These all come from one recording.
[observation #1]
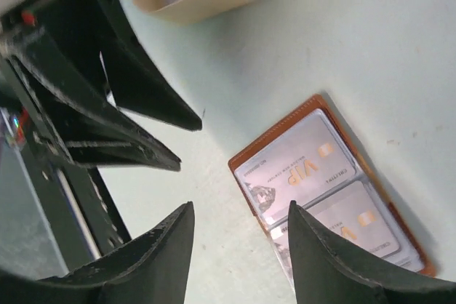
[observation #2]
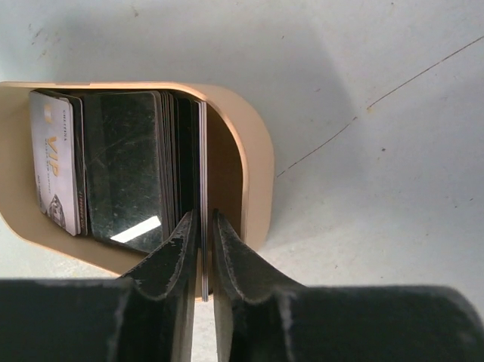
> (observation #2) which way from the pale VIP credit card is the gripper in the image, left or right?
Right
